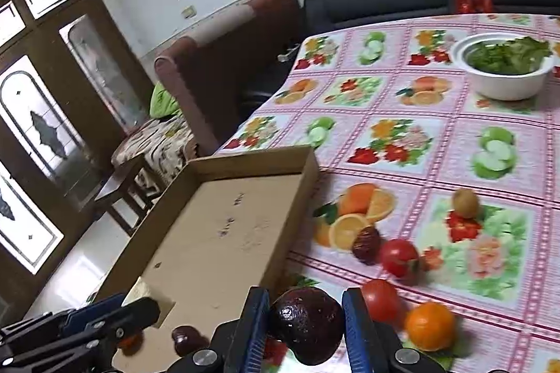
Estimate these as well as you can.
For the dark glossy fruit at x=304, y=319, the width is 3 cm.
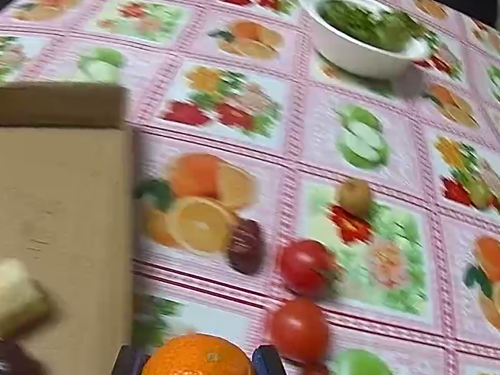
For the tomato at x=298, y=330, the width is 3 cm.
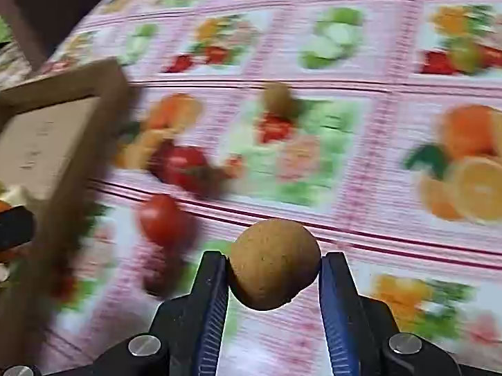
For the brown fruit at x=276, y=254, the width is 3 cm.
